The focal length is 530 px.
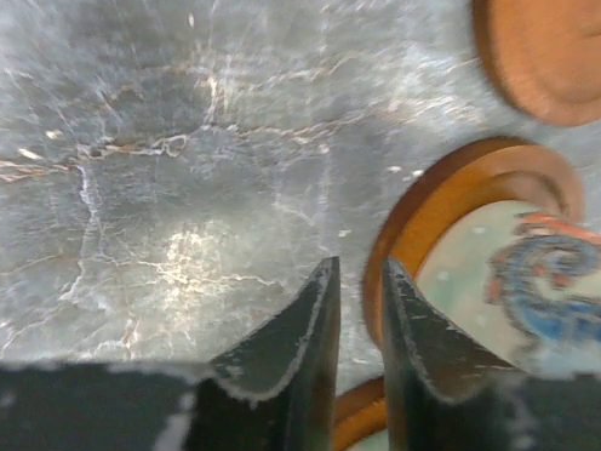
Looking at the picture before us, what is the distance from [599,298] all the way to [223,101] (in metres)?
0.12

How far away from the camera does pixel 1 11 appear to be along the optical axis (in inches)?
4.71

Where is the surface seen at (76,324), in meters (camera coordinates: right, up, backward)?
(-0.063, -0.028, -0.159)

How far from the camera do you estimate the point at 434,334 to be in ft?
0.29

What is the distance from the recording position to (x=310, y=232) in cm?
17.9

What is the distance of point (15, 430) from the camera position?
0.03m

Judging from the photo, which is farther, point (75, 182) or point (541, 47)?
point (541, 47)

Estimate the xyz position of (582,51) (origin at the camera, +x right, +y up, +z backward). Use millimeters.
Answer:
(105, 65, -182)

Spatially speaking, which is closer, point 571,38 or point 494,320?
point 494,320

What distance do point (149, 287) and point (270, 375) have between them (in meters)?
0.10

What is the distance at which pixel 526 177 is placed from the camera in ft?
0.65

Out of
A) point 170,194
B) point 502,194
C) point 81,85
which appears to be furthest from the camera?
point 502,194

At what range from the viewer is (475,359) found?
77 millimetres

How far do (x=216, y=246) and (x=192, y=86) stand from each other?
50 millimetres

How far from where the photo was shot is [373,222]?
0.19 metres

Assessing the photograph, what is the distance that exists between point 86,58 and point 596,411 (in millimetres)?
131

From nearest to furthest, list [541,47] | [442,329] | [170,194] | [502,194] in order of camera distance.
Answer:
[442,329]
[170,194]
[541,47]
[502,194]

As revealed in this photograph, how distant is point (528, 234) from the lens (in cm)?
17.0

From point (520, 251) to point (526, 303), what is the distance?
0.02m

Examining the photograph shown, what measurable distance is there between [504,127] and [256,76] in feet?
0.34

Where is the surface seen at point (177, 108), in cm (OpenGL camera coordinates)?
(-3.2, 3.1, -14.3)

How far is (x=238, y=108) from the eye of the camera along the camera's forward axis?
150mm

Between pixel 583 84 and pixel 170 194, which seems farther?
pixel 583 84
